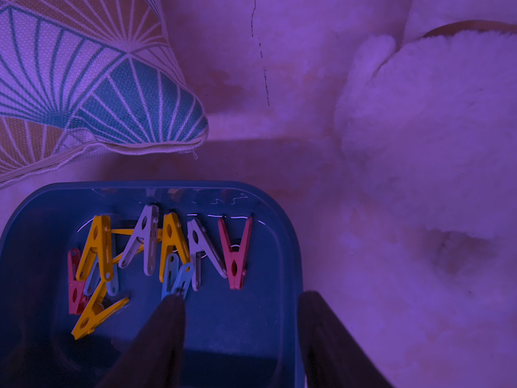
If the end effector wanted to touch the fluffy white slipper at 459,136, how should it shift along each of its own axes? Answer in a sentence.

That's 11.0 centimeters right, 4.0 centimeters up and 6.3 centimeters forward.

